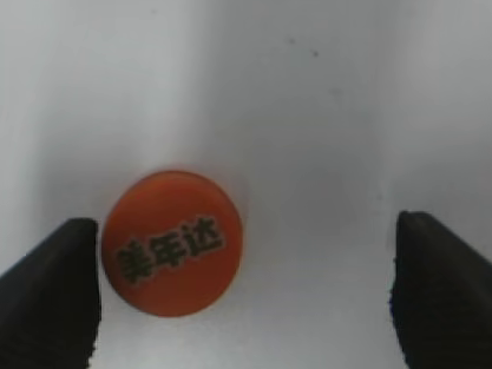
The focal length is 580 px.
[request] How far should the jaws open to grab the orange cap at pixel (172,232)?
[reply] around 2.7 centimetres
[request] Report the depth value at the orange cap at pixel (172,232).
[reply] around 11.0 centimetres
